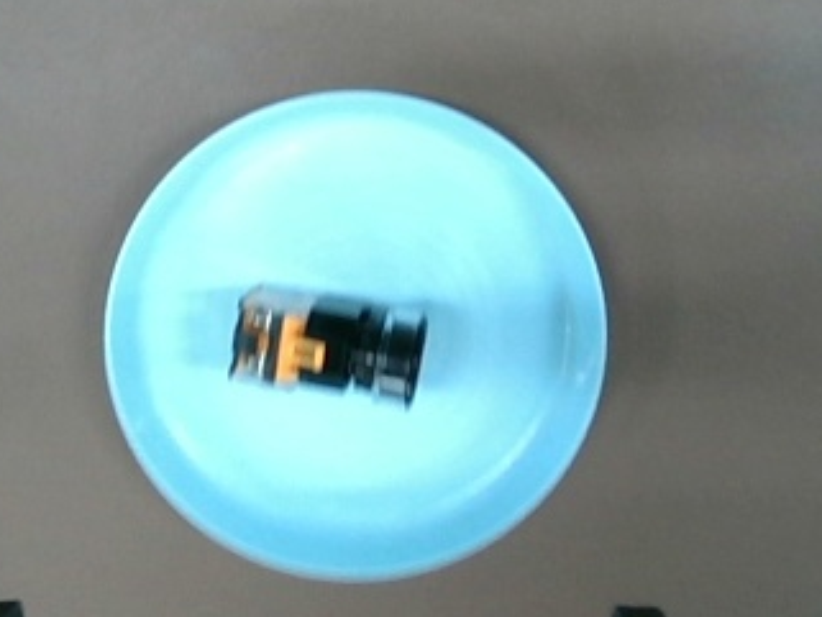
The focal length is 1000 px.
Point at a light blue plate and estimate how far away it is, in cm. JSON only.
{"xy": [367, 195], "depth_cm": 37.1}
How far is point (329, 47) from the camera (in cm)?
36.4
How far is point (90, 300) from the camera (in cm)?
38.3
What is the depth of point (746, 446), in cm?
39.9
